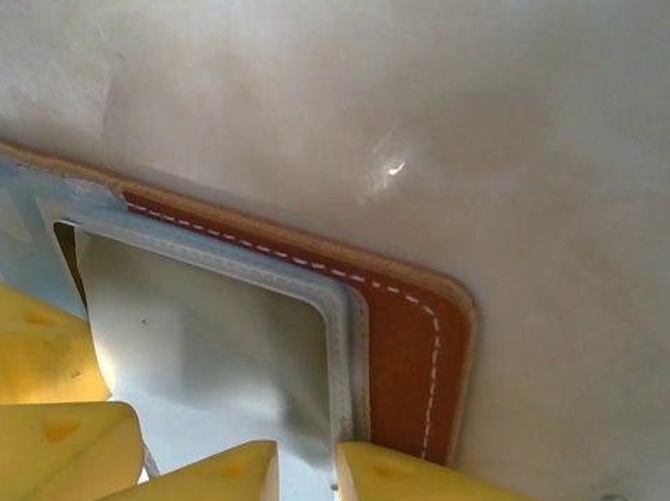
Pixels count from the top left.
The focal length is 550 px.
Tell which is farther away: pixel (x=23, y=122) or pixel (x=92, y=17). pixel (x=23, y=122)
Can you tell me whether pixel (x=48, y=236) or pixel (x=627, y=423) is closer to the camera? pixel (x=627, y=423)
Give the depth of pixel (x=495, y=498) relative to the camera. No need to be exact. 3 inches
Give me the range from the camera to pixel (x=13, y=253). No need to be exact. 4 inches
Given 3.3 inches, is pixel (x=266, y=9) nearer the camera than that? yes
Please compute the straight-line distance between pixel (x=266, y=9) and pixel (x=13, y=253). No need to be exact. 3 inches
